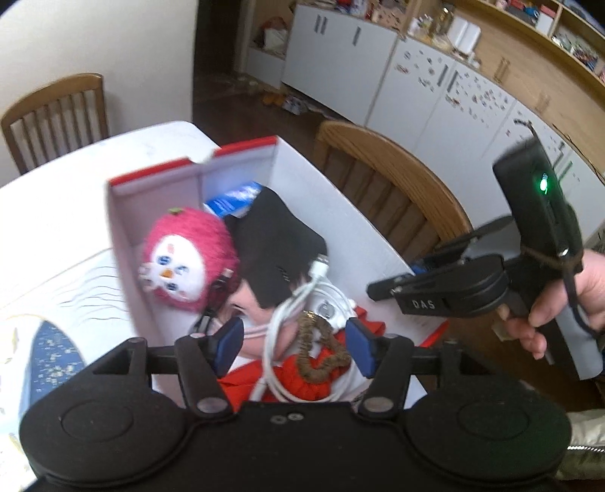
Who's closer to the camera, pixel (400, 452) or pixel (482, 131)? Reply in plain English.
Pixel (400, 452), by the look of it.
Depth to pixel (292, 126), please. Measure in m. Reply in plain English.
Somewhere near 2.01 m.
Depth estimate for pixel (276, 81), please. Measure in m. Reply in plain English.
Estimated at 2.19 m.
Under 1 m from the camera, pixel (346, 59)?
No.
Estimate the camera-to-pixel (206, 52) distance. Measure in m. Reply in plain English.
Depth: 2.11 m.
